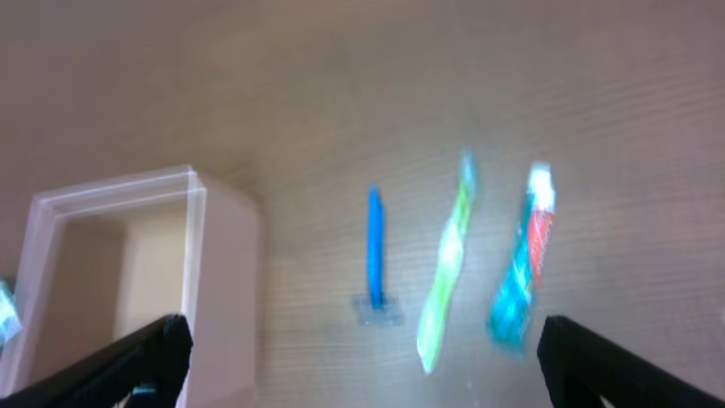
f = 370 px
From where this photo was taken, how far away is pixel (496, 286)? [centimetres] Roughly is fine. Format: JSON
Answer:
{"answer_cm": 32}
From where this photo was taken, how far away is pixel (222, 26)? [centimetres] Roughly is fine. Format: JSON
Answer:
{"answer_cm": 51}
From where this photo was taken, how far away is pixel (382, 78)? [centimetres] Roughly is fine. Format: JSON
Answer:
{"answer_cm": 41}
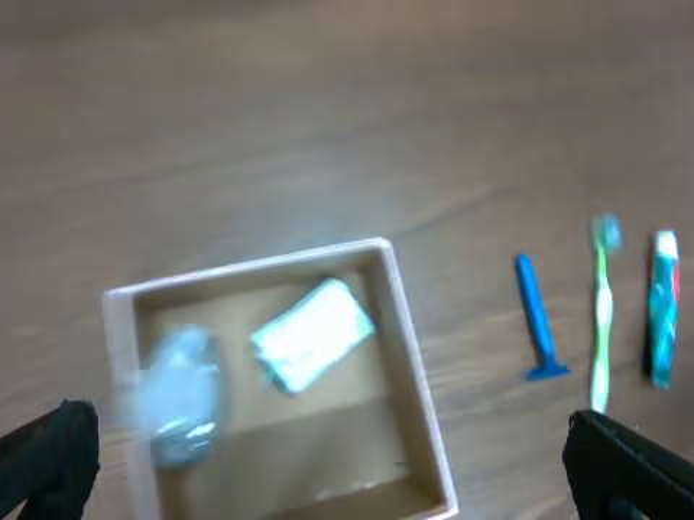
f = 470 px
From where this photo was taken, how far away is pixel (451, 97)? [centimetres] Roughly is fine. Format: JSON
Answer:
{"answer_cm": 49}
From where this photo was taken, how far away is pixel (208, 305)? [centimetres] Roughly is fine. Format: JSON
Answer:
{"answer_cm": 40}
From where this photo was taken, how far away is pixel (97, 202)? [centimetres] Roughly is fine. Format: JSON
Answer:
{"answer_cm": 41}
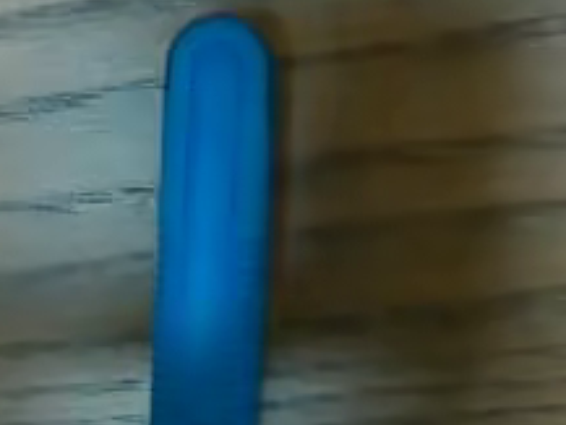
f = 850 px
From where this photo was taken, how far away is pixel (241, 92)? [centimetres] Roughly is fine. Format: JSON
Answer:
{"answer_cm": 8}
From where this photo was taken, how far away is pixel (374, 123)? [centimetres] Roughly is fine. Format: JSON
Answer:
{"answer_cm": 9}
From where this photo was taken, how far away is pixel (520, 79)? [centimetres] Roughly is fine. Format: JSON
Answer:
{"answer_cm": 9}
